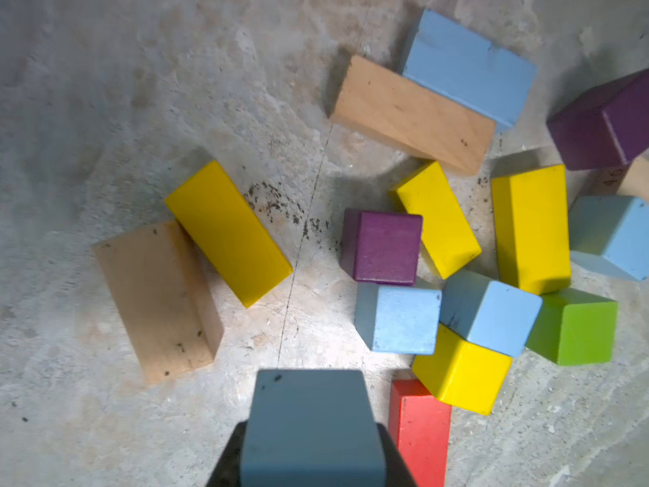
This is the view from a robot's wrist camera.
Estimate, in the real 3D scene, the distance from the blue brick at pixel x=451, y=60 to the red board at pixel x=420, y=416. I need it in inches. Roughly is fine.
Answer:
6
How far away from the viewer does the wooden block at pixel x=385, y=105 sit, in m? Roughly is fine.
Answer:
0.14
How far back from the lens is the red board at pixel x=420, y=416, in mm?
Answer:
168
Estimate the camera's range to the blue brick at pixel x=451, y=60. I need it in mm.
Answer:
143
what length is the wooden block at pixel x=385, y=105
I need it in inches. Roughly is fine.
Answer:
3
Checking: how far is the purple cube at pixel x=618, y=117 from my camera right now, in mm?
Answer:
140
